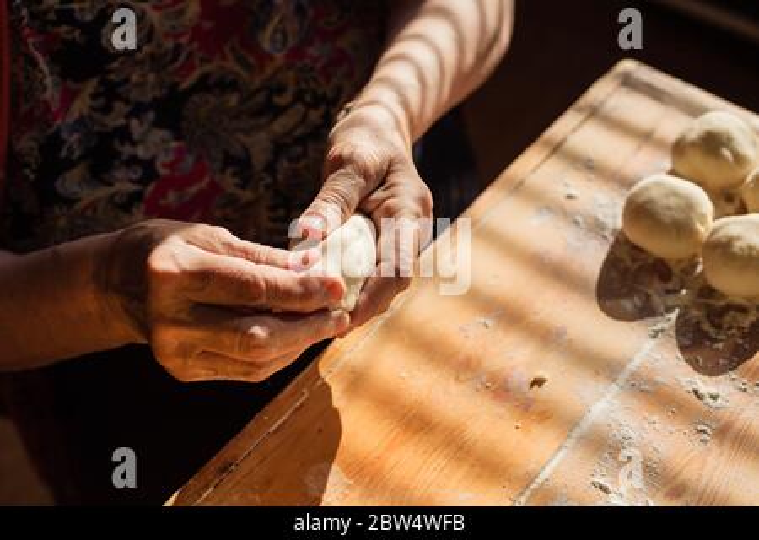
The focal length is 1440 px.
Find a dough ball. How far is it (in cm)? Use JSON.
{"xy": [349, 257], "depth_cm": 84.0}
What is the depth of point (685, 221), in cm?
92.4
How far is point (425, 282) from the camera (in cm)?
92.6
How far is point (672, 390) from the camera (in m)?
0.87
